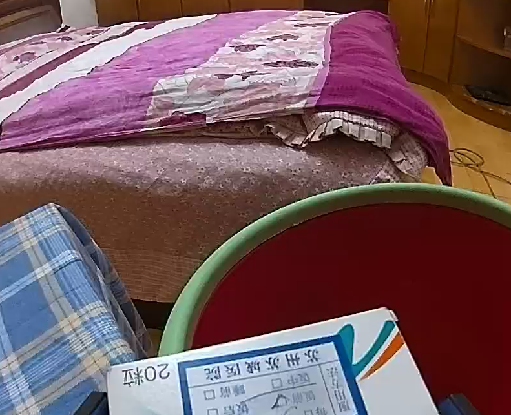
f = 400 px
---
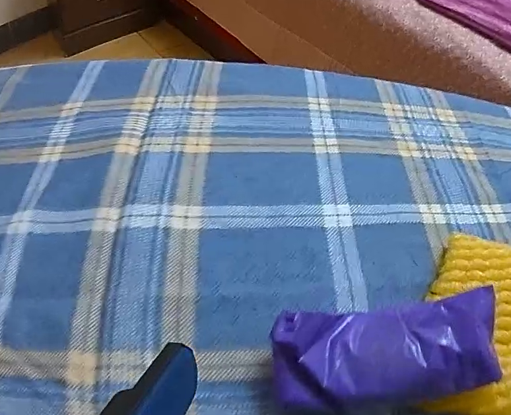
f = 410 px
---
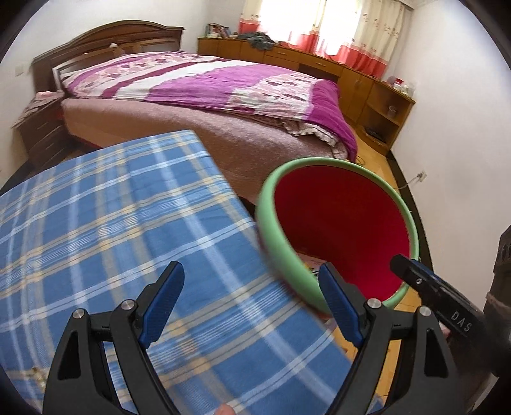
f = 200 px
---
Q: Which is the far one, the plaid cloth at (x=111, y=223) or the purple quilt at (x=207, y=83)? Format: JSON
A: {"value": "purple quilt"}
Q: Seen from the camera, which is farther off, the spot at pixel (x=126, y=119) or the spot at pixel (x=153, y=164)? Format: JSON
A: {"value": "spot at pixel (x=126, y=119)"}
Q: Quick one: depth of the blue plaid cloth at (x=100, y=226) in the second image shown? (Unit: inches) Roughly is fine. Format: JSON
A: {"value_in": 7}
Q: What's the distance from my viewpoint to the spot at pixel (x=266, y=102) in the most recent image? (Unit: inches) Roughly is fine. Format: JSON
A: {"value_in": 24}
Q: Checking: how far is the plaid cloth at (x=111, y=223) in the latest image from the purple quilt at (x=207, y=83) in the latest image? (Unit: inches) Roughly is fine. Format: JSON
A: {"value_in": 31}
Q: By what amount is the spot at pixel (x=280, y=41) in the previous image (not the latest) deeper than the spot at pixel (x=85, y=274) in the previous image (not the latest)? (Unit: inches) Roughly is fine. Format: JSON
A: {"value_in": 31}
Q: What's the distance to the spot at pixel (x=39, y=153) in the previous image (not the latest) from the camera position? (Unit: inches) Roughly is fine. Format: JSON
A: {"value_in": 8}
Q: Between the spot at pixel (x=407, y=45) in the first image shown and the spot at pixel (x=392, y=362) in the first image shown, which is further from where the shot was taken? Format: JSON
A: {"value": "spot at pixel (x=407, y=45) in the first image shown"}
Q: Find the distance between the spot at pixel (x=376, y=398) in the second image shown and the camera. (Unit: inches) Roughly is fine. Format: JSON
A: {"value_in": 4}
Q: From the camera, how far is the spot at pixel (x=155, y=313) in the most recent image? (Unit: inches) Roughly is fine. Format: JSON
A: {"value_in": 3}
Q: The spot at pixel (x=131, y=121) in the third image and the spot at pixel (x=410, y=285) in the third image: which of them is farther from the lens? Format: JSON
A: {"value": "spot at pixel (x=131, y=121) in the third image"}
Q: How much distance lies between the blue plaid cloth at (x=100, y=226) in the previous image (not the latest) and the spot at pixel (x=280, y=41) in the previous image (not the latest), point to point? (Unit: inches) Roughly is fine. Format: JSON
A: {"value_in": 35}
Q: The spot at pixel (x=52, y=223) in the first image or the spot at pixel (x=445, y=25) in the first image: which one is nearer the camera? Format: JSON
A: {"value": "spot at pixel (x=52, y=223) in the first image"}
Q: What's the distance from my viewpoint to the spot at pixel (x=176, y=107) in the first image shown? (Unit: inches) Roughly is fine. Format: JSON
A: {"value_in": 26}
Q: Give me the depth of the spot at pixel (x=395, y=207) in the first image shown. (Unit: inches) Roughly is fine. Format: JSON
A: {"value_in": 10}
